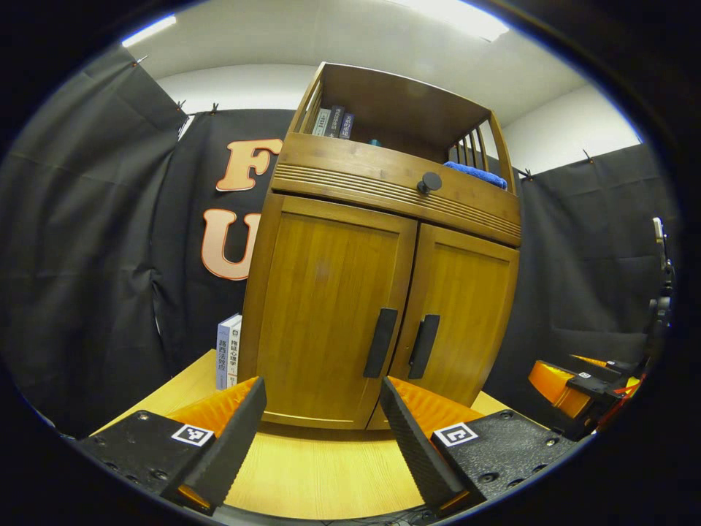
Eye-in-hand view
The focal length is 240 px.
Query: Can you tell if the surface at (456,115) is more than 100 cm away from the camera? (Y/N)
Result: N.
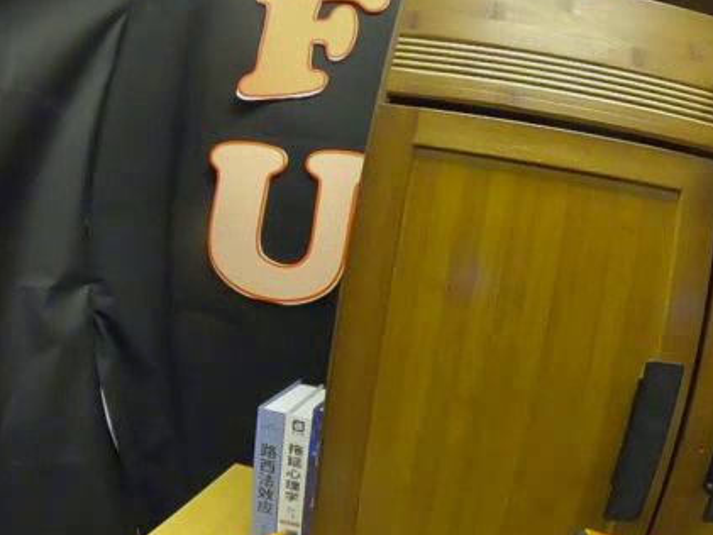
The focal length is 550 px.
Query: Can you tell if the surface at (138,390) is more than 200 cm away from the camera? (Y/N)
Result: N.
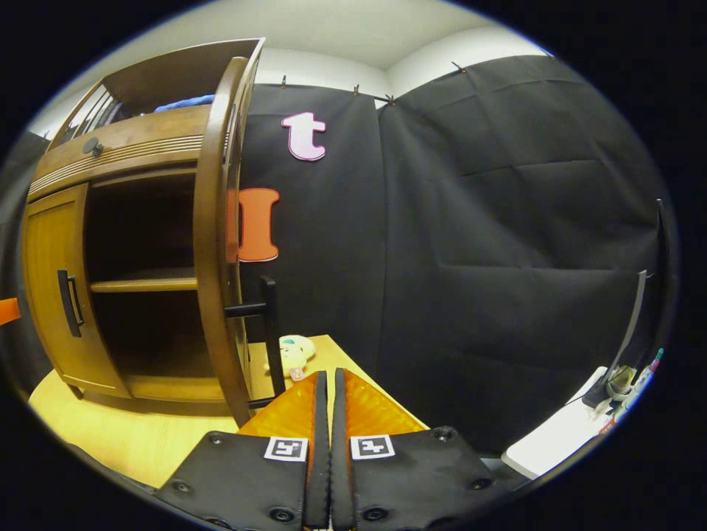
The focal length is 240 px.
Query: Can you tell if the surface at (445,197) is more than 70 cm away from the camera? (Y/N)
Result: Y.
